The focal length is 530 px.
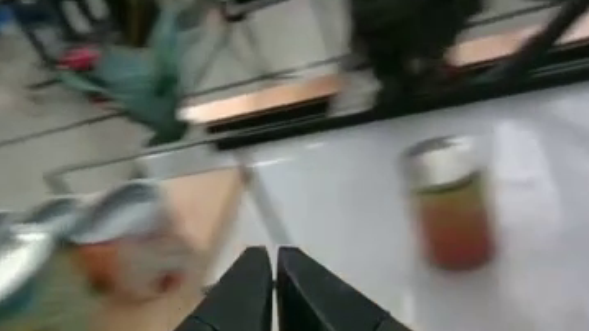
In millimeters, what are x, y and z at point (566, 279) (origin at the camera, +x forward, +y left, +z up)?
(447, -213, -90)

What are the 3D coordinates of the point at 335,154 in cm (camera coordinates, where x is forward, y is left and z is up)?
(69.7, -5.0, 1.3)

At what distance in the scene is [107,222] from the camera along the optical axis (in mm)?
332

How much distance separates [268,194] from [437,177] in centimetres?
26.4

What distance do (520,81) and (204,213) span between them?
0.466m

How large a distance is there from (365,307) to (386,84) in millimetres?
672

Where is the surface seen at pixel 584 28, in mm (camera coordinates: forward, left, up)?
(753, -377, 180)

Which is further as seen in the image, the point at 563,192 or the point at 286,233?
the point at 286,233

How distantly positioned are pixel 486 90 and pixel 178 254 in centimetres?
49.8

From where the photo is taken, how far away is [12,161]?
10.274 feet

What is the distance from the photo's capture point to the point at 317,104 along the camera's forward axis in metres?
0.794

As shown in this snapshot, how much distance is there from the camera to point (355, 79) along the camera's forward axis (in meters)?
0.819

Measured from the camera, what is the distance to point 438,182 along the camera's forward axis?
0.453 m

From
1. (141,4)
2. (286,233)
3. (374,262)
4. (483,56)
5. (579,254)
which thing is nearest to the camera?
(579,254)

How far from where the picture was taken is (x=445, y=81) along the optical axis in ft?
2.397

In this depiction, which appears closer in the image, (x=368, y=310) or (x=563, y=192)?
(x=368, y=310)

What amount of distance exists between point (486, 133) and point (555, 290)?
9.54 inches

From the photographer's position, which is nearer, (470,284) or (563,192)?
(470,284)

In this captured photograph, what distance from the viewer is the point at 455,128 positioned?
26.22 inches

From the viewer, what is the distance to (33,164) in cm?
298.1

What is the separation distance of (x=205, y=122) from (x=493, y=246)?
511 mm

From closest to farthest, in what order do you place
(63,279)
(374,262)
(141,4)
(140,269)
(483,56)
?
(63,279), (140,269), (374,262), (483,56), (141,4)

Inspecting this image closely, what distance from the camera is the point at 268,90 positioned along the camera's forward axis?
89.4 cm
